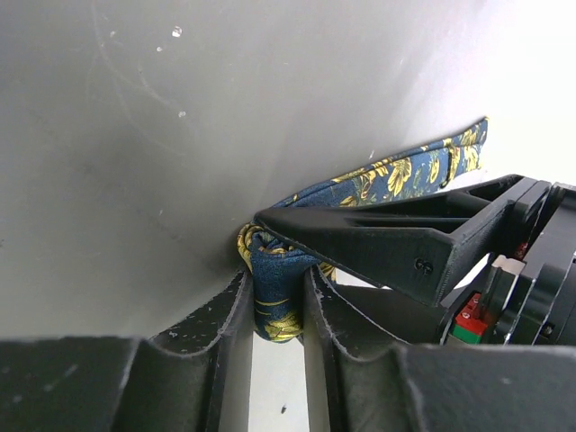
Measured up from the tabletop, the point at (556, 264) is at 10.3 cm.
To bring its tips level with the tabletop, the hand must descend 1.7 cm.
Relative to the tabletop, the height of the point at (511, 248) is 9.2 cm.
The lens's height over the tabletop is 9.1 cm.
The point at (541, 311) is 10.4 cm above the tabletop.
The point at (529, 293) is 10.0 cm above the tabletop.
